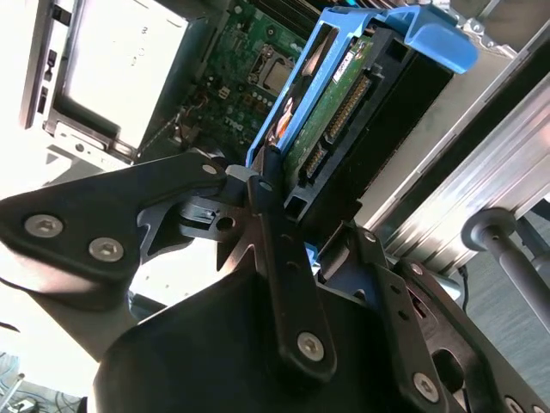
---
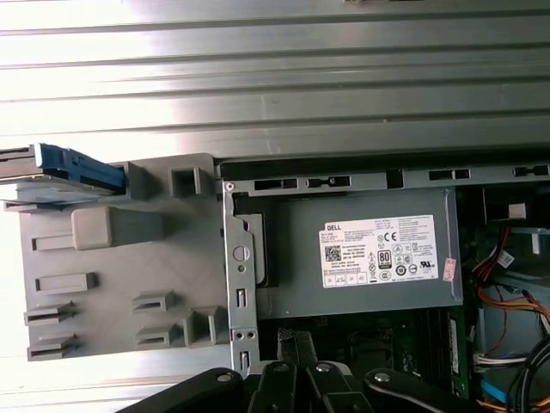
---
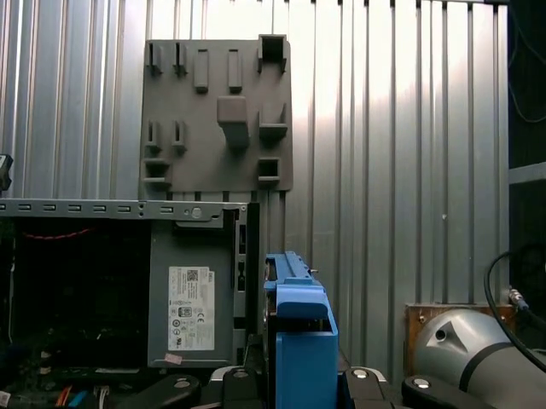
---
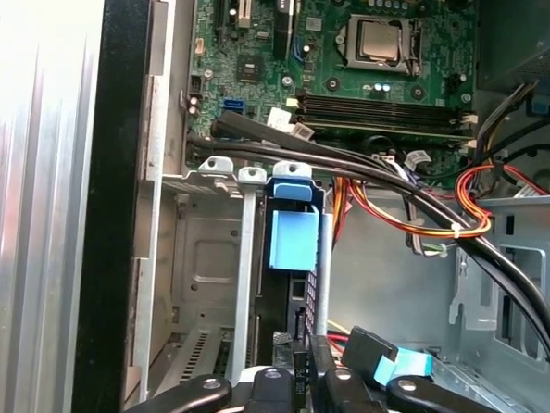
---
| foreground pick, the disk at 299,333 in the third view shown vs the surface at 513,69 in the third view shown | The disk at 299,333 in the third view shown |
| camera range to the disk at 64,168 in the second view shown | 23 centimeters |
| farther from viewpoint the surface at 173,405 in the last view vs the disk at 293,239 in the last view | The disk at 293,239 in the last view |
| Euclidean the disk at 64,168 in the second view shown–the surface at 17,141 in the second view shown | 21 centimeters |
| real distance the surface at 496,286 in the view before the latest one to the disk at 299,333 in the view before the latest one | 50 centimeters |
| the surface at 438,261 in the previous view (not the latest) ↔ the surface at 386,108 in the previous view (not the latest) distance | 24 centimeters |
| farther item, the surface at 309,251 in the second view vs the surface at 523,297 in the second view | The surface at 523,297 in the second view |
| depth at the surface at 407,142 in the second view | 38 centimeters |
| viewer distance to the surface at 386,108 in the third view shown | 49 centimeters |
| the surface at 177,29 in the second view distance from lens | 38 centimeters |
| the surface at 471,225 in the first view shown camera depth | 53 centimeters |
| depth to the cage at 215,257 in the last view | 32 centimeters |
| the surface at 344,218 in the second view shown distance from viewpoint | 22 centimeters |
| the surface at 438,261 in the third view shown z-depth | 49 centimeters |
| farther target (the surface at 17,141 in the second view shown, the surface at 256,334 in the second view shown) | The surface at 17,141 in the second view shown |
